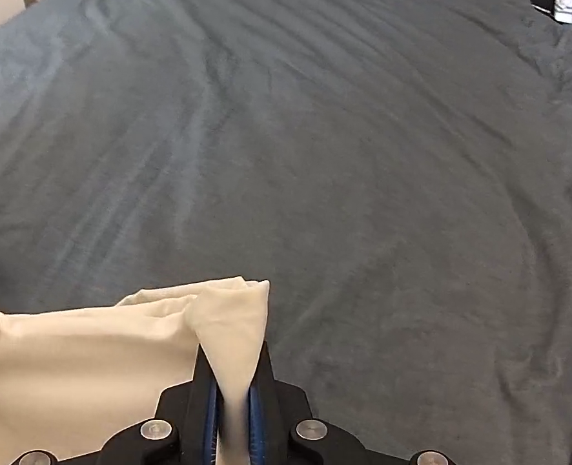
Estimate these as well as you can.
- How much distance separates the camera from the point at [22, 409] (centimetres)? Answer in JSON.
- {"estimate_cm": 12.3}
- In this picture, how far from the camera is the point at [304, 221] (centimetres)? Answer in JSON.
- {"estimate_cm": 33.6}
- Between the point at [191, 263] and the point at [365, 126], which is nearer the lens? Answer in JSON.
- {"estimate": "point at [191, 263]"}
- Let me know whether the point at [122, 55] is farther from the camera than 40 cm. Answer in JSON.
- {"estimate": true}
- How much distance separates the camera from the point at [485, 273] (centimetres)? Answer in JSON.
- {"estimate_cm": 31.9}
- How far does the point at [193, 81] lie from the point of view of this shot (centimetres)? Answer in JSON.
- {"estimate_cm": 48.3}
